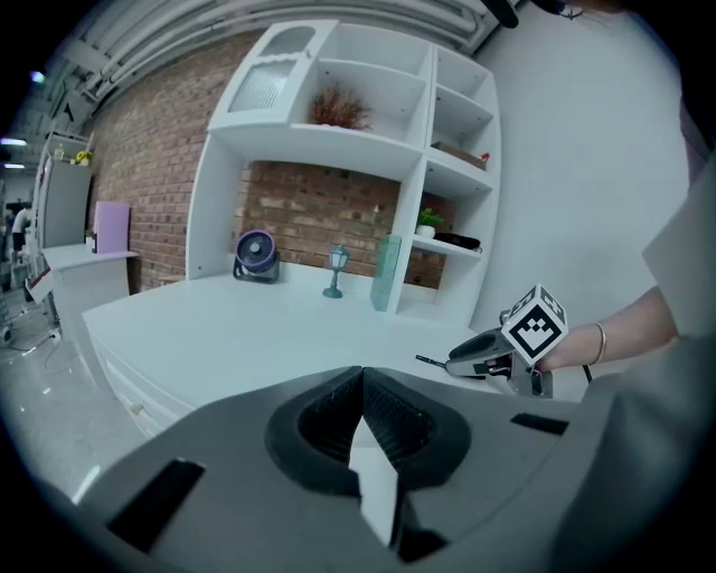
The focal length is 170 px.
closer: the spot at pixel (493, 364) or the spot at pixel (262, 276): the spot at pixel (493, 364)
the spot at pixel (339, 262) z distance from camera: 0.574 meters
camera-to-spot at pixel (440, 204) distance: 0.717 meters
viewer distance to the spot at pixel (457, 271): 0.613 meters
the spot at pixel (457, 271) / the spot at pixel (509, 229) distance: 0.321 meters
